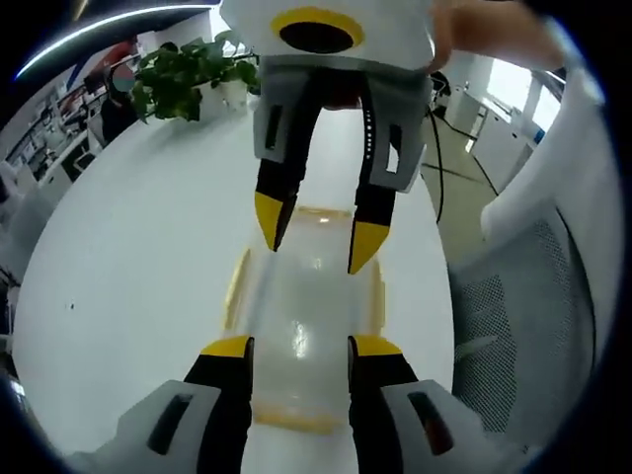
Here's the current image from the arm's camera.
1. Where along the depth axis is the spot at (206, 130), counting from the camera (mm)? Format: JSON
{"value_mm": 468}
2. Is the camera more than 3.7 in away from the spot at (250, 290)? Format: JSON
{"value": true}
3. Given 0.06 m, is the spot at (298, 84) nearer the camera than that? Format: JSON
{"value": false}
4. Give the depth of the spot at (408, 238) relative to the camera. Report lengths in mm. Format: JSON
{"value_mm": 268}
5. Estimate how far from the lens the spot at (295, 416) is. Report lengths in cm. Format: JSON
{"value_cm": 15.0}
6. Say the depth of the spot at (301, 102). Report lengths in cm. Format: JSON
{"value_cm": 9.9}
